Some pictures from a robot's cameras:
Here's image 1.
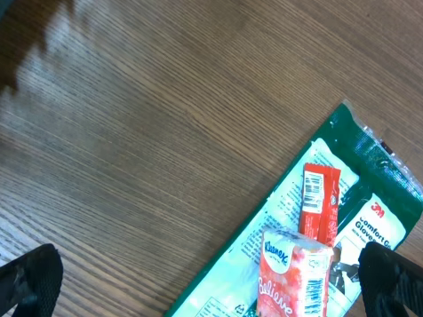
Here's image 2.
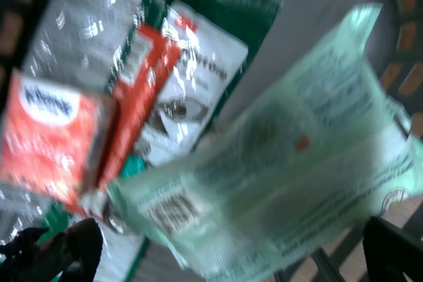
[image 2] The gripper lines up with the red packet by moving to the left.
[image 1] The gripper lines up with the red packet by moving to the right.
